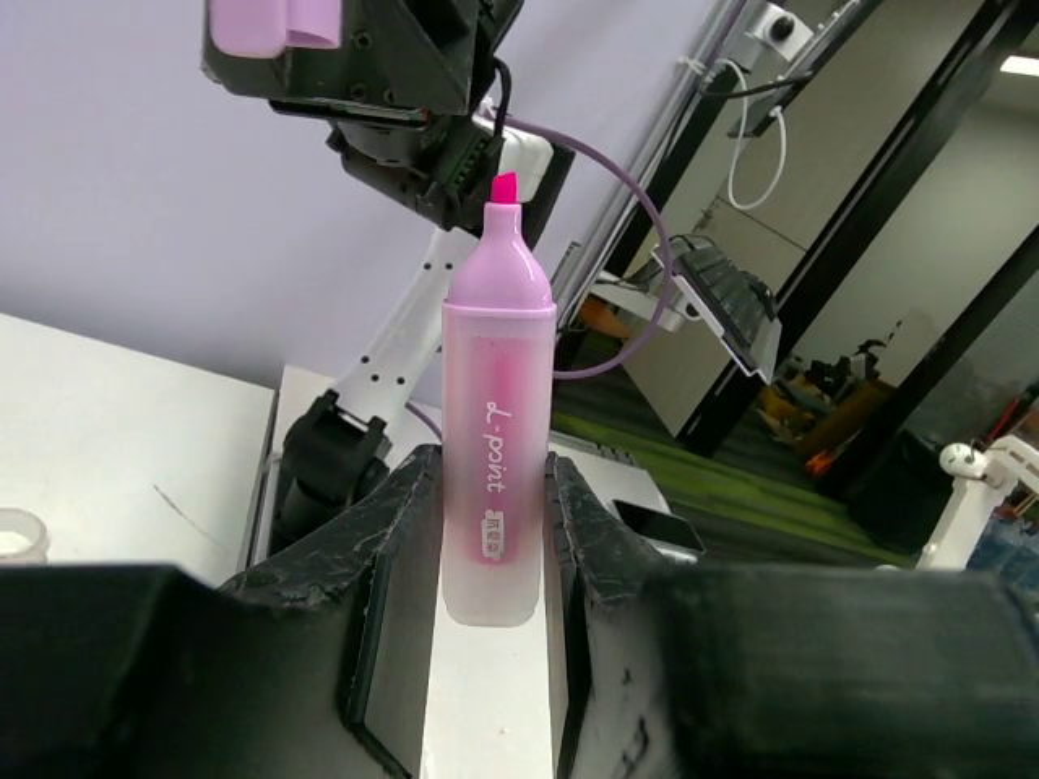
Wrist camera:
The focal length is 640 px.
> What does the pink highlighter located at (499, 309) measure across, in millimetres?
23 millimetres
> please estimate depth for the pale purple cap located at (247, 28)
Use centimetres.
11.1 centimetres
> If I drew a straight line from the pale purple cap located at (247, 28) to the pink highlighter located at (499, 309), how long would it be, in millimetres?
67 millimetres
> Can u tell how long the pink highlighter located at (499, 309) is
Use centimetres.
10.1 centimetres
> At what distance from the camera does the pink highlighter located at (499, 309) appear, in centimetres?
12.8 centimetres
